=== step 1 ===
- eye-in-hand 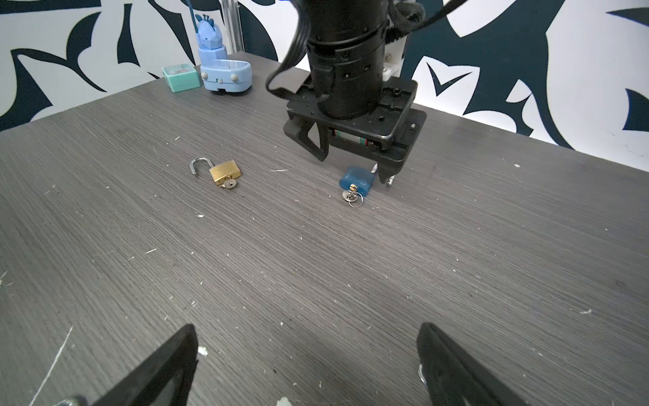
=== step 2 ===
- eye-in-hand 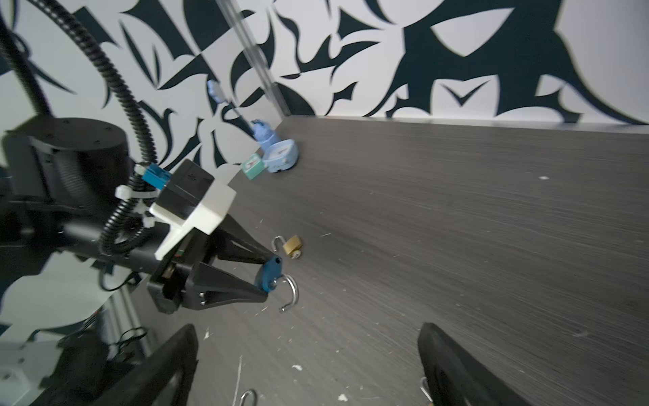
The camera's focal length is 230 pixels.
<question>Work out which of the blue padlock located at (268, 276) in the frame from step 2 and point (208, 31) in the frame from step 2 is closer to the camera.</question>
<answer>The blue padlock located at (268, 276) in the frame from step 2.</answer>
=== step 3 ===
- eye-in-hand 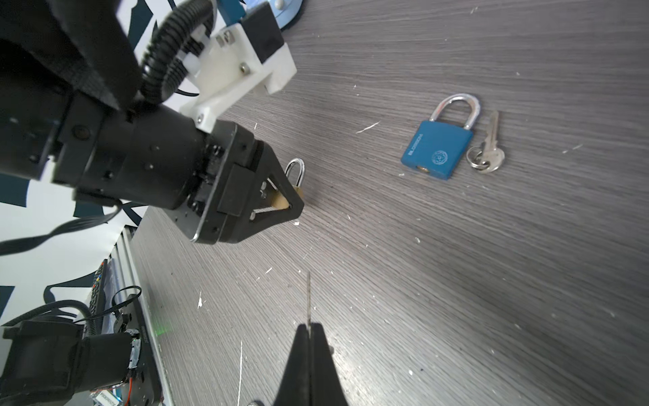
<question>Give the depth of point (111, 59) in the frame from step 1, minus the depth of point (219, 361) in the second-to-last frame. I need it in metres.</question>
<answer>0.107 meters.</answer>
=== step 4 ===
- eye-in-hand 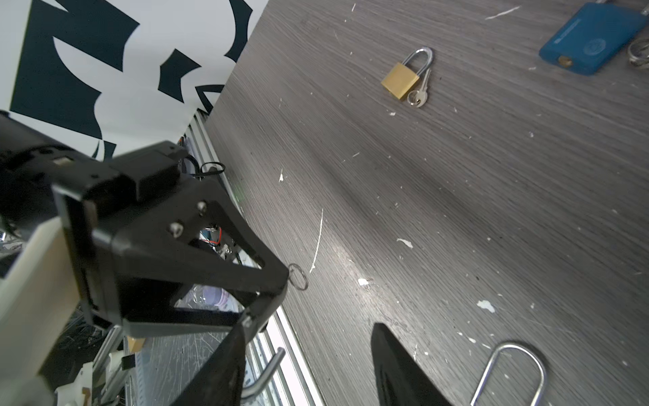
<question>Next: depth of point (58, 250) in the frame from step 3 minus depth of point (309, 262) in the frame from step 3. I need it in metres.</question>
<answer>0.271 meters.</answer>
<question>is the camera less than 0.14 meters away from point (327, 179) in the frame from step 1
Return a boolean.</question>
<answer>False</answer>
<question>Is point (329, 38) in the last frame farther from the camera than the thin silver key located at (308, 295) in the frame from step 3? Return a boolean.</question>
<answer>True</answer>
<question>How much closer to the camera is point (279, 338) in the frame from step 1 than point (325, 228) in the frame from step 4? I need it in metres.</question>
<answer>0.103 meters.</answer>
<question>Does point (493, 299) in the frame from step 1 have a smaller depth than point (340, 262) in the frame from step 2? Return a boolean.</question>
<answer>True</answer>
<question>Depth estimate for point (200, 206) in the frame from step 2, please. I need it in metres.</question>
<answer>0.166 meters.</answer>
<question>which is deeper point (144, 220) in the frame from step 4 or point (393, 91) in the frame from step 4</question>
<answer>Point (393, 91) in the frame from step 4.</answer>
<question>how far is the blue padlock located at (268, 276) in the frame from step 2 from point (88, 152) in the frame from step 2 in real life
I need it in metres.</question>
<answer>0.183 meters.</answer>
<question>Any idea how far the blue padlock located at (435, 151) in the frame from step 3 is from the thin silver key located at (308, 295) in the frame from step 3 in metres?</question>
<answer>0.155 meters.</answer>
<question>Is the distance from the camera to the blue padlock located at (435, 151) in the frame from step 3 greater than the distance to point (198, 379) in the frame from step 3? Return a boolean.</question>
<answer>False</answer>
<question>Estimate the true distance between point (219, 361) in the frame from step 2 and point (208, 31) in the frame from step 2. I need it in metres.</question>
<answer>0.785 meters.</answer>
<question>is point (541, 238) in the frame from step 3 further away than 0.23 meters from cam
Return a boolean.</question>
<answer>False</answer>
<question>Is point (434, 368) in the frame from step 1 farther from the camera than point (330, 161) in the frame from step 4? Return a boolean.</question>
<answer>False</answer>
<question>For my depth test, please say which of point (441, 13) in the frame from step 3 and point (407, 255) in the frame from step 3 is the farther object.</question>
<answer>Point (441, 13) in the frame from step 3.</answer>
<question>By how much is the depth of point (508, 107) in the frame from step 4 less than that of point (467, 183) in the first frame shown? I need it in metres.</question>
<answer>0.126 meters.</answer>
